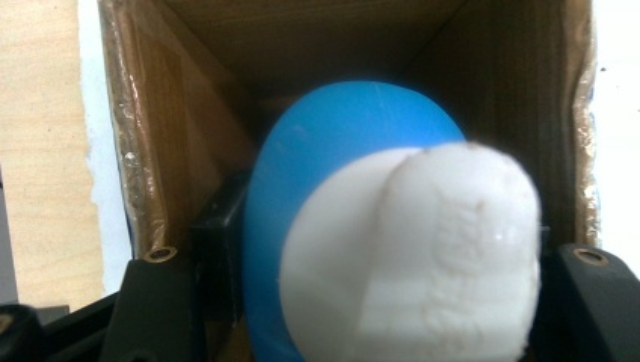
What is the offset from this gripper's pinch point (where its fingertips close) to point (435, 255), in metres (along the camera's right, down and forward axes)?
(0.011, 0.006, -0.056)

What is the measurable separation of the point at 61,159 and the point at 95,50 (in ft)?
0.285

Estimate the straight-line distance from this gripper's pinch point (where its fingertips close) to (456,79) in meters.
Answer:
0.060

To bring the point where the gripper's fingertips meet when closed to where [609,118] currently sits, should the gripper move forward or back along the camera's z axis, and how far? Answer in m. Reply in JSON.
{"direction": "forward", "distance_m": 0.116}

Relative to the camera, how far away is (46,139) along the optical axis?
250mm

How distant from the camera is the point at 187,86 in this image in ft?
0.317

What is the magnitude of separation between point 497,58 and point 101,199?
0.867 feet

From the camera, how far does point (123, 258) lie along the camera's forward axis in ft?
0.804

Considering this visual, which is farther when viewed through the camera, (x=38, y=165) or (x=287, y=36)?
(x=38, y=165)

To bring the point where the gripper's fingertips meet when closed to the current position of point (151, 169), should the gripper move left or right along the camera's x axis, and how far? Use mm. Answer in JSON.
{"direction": "left", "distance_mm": 48}

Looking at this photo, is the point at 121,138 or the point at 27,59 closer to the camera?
the point at 121,138

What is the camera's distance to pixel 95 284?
0.828ft

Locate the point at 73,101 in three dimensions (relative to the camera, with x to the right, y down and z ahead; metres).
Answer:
(-0.188, -0.061, 0.248)

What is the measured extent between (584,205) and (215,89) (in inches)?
4.50

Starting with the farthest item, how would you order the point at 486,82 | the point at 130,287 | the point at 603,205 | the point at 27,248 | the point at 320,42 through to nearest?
the point at 27,248, the point at 603,205, the point at 320,42, the point at 486,82, the point at 130,287

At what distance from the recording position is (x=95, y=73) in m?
0.239

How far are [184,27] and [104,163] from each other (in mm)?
188

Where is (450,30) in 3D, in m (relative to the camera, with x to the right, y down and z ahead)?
(0.047, -0.054, 0.117)

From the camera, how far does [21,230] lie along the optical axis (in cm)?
25.4

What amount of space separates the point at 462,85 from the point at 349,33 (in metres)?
0.045

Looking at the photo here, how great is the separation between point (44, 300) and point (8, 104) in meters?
0.155

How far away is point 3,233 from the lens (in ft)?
0.838

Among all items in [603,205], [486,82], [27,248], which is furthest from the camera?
[27,248]

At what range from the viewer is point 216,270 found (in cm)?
7.1

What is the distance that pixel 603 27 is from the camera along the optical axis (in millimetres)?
228

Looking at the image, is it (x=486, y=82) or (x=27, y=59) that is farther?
(x=27, y=59)

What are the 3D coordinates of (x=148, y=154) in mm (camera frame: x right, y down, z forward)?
(-39, -6, 73)
